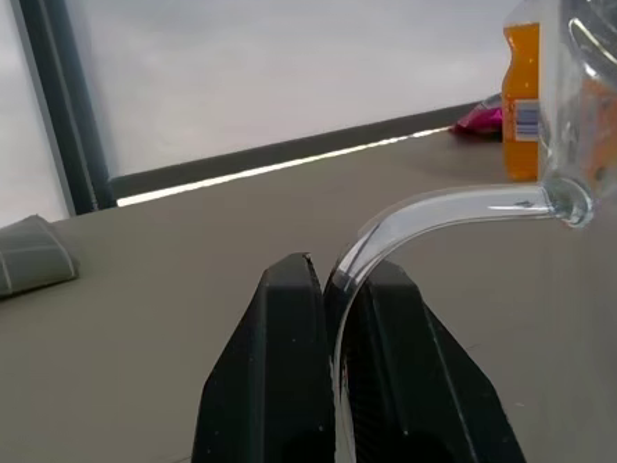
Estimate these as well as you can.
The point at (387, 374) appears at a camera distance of 0.07m.
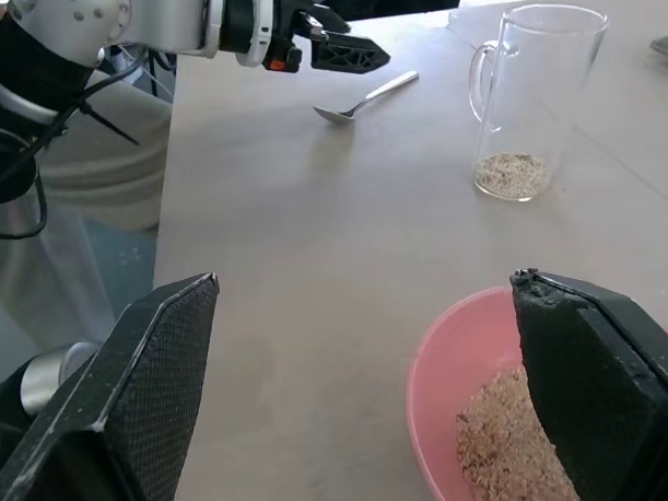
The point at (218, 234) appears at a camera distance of 0.34m.
